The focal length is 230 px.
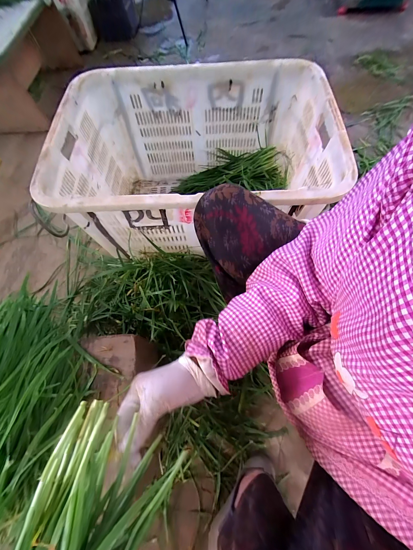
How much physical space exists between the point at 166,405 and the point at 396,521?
0.874ft

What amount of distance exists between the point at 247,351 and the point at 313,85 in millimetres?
726

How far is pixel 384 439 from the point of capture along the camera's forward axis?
19.6 centimetres

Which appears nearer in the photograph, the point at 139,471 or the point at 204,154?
the point at 139,471

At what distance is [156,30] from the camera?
1.201 m

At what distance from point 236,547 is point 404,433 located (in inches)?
15.80

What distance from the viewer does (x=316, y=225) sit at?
331mm

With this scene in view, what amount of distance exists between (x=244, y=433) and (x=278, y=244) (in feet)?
1.660

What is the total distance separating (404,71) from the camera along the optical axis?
1159mm

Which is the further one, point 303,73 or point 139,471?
point 303,73

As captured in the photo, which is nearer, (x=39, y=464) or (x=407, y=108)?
(x=39, y=464)

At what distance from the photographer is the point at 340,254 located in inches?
9.91

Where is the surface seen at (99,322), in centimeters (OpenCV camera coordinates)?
(-33.2, 14.7, 70.7)

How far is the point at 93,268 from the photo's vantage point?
77.2 centimetres

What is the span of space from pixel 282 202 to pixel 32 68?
4.193 feet

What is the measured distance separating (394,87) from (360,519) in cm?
170.9

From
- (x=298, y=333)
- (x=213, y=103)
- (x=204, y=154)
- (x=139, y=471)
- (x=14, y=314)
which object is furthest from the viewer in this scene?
(x=204, y=154)

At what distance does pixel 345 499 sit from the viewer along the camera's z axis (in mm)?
269

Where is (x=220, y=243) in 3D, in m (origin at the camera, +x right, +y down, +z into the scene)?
(0.024, -0.053, 0.381)

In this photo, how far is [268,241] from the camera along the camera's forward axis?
1.223ft

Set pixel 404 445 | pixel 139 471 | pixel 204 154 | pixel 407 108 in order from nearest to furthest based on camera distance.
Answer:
pixel 404 445 < pixel 139 471 < pixel 204 154 < pixel 407 108

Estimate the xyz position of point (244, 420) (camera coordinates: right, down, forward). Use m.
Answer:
(0.100, 0.382, 0.598)

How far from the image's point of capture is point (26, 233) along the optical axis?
0.855 m
